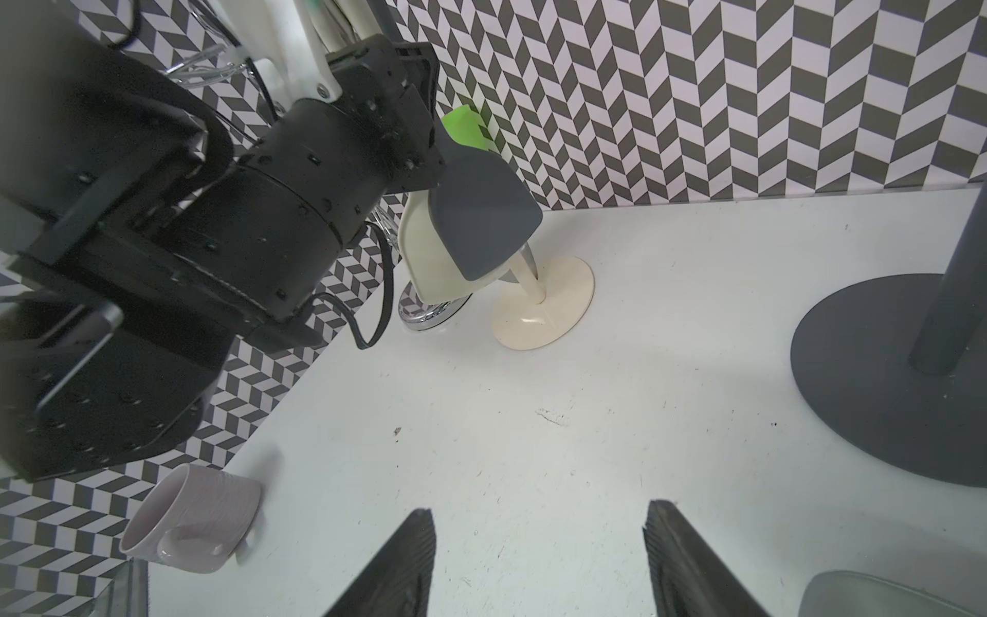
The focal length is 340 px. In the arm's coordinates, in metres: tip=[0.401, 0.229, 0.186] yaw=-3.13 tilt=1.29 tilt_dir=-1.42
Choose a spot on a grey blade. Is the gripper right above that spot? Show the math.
Grey blade: pixel (480, 219)
Spot straight below the gripper: (643, 614)
Error right in the picture: about -0.055 m
Error up in the picture: about 0.257 m
Picture right, in the arm's axes = (cos(yaw), sin(yaw)) = (cos(-3.13), sin(-3.13)) = (-1.000, -0.012)
Picture up, in the arm's axes = (-sin(yaw), cos(yaw)) = (0.012, -1.000)
Move = error right * picture right + error up * picture up = -0.055 * (-1.000, -0.012) + 0.257 * (0.012, -1.000) = (0.058, -0.256) m
Target = tip + move = (0.401, 0.229) + (0.058, -0.256) = (0.459, -0.027) m
Distance to move = sqrt(0.058^2 + (-0.256)^2) = 0.262 m
Lined up (within 0.02 m)? 0.262 >= 0.02, so no
